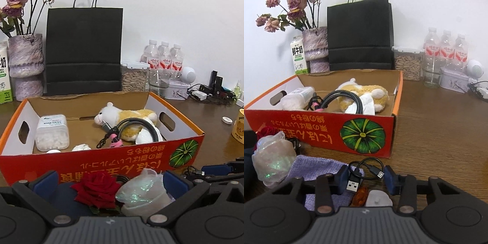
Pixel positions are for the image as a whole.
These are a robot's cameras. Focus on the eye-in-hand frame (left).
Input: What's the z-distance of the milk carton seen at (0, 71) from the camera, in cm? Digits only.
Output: 45.1
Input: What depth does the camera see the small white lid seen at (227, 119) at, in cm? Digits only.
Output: 50.1
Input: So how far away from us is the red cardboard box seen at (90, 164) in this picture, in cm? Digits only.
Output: 20.9
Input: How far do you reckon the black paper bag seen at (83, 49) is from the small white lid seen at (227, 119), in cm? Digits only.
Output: 54.6
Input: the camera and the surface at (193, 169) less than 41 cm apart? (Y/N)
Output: Y
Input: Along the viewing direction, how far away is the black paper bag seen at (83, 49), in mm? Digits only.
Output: 498
